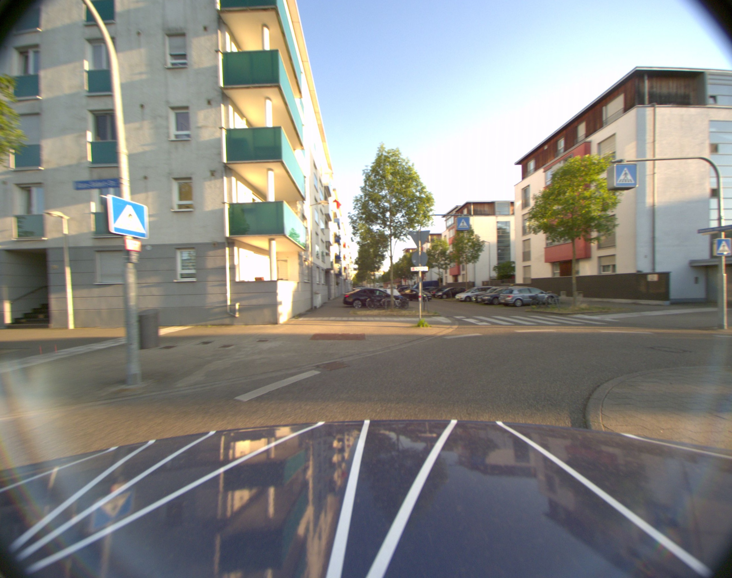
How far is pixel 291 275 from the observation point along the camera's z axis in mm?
14100

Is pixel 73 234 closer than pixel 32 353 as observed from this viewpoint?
No

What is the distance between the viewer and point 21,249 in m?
10.4

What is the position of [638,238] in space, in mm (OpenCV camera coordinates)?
(17245, -3382, 16374)

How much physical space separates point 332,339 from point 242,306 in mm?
4383

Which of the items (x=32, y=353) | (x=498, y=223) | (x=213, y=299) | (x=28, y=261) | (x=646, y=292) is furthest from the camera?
(x=498, y=223)

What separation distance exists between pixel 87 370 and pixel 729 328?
19.9m

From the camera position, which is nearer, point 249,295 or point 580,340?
point 580,340

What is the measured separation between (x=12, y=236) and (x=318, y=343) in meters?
13.7

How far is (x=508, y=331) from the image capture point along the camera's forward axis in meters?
9.85

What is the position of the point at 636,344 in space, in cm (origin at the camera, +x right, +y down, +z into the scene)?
(797, 155, 762)

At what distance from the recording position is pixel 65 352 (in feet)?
22.8

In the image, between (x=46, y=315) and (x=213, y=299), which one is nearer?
(x=213, y=299)

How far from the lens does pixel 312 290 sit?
17.4 m

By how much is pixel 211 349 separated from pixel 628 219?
24335 mm

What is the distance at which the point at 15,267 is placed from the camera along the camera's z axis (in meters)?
10.8

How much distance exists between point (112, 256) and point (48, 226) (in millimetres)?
2808

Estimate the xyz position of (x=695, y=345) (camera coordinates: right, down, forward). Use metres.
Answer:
(9.51, 1.56, 7.45)

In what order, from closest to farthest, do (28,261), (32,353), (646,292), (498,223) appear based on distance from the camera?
(32,353) → (28,261) → (646,292) → (498,223)

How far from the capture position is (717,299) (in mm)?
15971

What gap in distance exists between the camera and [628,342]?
26.0ft

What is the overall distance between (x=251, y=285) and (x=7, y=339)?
8.48 meters

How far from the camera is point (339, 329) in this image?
10044 millimetres
